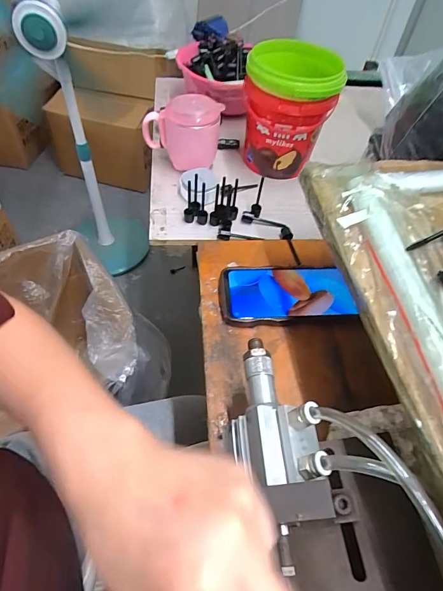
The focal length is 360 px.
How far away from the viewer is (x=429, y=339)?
230mm

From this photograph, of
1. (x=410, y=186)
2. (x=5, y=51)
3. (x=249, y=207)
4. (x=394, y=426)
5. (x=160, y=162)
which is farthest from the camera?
(x=5, y=51)

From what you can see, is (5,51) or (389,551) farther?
(5,51)

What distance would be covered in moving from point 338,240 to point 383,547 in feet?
0.749

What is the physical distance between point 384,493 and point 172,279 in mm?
1148

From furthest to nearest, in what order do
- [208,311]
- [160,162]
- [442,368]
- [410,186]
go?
1. [160,162]
2. [208,311]
3. [410,186]
4. [442,368]

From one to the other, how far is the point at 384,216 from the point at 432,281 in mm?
67

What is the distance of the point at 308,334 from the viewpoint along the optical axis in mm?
399

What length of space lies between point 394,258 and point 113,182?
1.566m

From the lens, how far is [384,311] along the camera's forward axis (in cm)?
25.7

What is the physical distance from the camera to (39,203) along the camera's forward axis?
157.0 centimetres

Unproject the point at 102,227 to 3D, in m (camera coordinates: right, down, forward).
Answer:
(-0.431, -0.245, 1.294)

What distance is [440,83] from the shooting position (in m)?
0.372

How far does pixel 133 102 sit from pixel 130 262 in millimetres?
661

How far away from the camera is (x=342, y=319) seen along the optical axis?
1.333 ft

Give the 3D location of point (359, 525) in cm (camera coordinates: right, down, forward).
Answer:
(9.7, 16.0, 25.0)

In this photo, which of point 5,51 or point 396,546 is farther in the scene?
point 5,51

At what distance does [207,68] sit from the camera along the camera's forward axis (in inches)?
25.03

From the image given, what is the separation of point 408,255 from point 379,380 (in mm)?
187

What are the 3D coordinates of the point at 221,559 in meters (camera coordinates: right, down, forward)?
(0.000, 0.099, 0.134)

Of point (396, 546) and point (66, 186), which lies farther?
point (66, 186)

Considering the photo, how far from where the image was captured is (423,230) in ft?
1.014

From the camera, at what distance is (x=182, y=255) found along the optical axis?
4.632 feet
